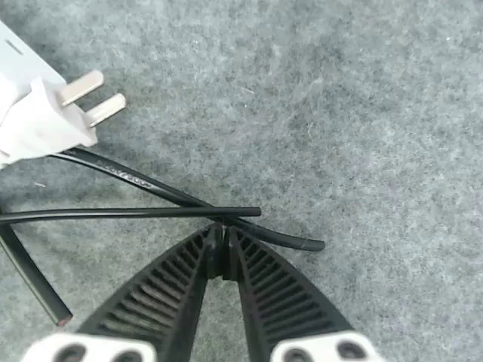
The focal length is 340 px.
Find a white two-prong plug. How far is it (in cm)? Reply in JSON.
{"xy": [44, 124], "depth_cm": 10.1}
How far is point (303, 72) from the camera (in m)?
0.145
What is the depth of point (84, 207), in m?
0.130
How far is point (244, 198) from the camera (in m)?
0.139
